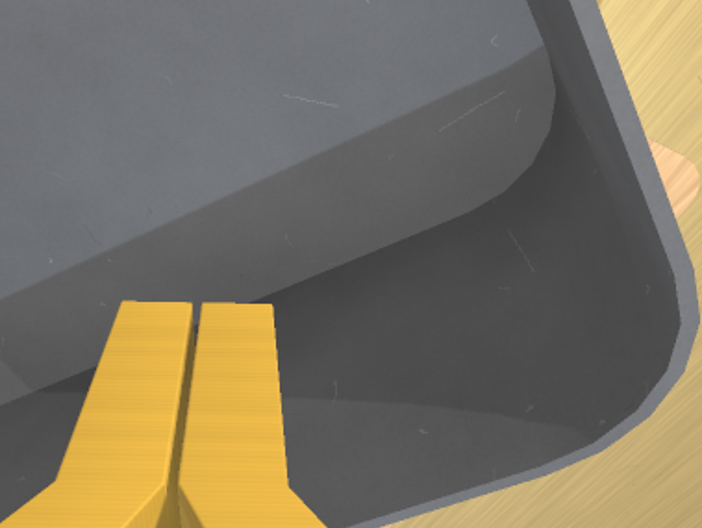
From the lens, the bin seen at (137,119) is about 210 mm away.
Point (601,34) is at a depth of 113 mm.
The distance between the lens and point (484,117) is 214 mm.
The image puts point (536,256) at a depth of 204 mm.
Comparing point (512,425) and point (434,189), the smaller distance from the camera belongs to point (512,425).
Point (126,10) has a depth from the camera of 192 mm.
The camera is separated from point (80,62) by 199 mm.
